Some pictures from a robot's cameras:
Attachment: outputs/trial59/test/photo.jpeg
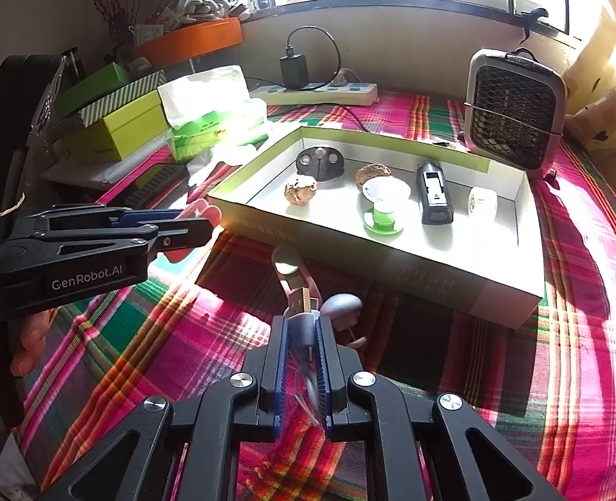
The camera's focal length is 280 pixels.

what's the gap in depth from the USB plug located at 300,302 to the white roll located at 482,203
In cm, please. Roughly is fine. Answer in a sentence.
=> It's 6 cm deeper.
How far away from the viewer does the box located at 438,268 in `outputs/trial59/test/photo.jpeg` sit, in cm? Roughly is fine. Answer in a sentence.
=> I'd say 14 cm.
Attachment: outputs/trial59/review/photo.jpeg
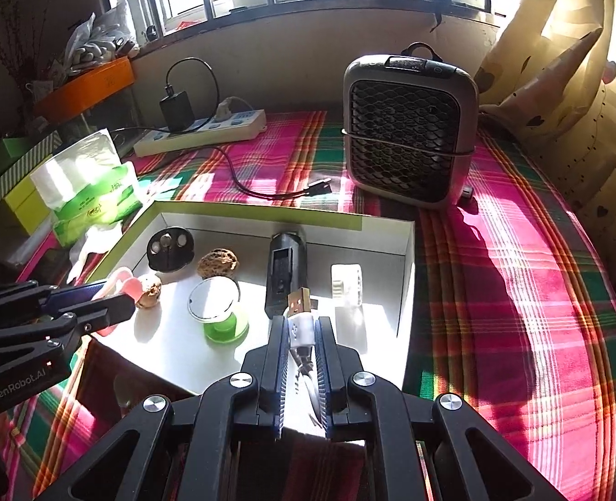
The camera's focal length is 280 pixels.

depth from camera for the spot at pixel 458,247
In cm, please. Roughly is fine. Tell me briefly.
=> About 21 cm.
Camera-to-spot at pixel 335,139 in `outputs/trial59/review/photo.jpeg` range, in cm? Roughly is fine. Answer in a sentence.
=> That's 37 cm.
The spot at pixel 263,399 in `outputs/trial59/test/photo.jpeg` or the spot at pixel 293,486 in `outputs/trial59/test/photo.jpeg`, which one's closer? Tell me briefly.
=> The spot at pixel 263,399 in `outputs/trial59/test/photo.jpeg`, I think.
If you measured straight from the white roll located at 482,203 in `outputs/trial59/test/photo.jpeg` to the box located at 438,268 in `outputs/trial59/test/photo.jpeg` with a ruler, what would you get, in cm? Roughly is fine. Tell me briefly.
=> About 9 cm.
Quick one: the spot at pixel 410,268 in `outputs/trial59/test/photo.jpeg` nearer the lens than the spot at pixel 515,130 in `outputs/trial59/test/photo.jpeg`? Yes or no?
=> yes
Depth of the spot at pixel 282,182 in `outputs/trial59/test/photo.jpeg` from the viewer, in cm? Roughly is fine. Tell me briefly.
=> 27 cm.
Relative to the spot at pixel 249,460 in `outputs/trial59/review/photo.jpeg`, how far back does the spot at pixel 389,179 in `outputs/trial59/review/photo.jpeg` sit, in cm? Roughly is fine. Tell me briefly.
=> 11 cm more distance.
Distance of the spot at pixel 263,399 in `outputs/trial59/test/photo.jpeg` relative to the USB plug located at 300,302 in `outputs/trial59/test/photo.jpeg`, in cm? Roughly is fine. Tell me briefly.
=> About 6 cm.
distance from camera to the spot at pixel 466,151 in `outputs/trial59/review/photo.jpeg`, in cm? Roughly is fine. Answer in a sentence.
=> The spot at pixel 466,151 in `outputs/trial59/review/photo.jpeg` sits about 19 cm away.
